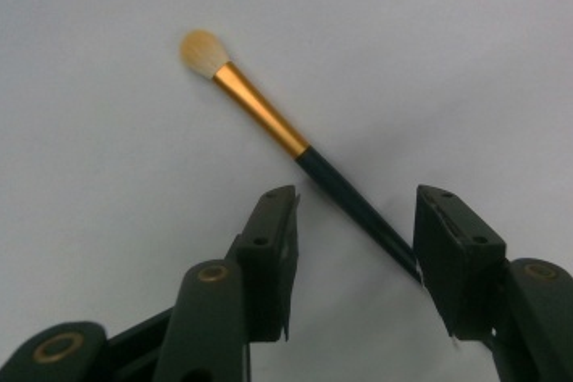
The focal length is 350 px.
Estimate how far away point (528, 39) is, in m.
0.124
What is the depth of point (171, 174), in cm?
11.3
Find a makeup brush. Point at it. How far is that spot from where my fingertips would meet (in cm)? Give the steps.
Where the fingertips would meet: pixel (353, 215), depth: about 11.4 cm
Makeup brush: pixel (205, 57), depth: about 10.6 cm
Ahead = object depth - fingertip depth = 10.6 - 11.4 = -0.8 cm
Right of the fingertips: about -4.5 cm
Down from the fingertips: about -4.9 cm
Total distance = sqrt(ahead^2 + right^2 + down^2) = sqrt((-0.8)^2 + (-4.5)^2 + (-4.9)^2) = 6.7 cm
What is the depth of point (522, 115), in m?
0.128
